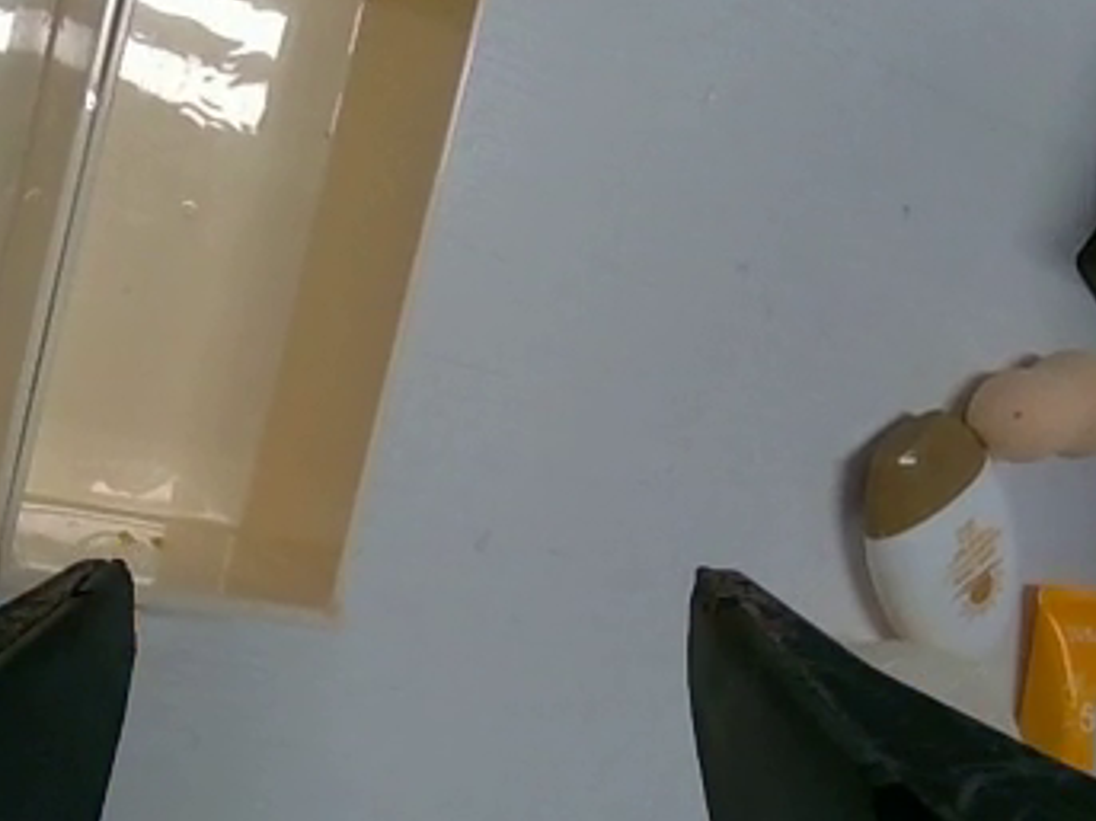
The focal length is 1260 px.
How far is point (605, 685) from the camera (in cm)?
40.3
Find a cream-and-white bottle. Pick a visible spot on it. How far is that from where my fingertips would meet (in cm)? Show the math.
Where the fingertips would meet: at (403, 591), depth ≈ 14.9 cm
Cream-and-white bottle: at (937, 519), depth ≈ 42.1 cm
Forward = object depth - fingertip depth = 42.1 - 14.9 = 27.2 cm
Right of the fingertips ≈ 17.0 cm
Down from the fingertips ≈ 0.6 cm
Distance = √(forward² + right² + down²) = √(27.2² + 17.0² + 0.6²) = 32.1 cm
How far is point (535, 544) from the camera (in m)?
0.38
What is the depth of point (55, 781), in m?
0.12
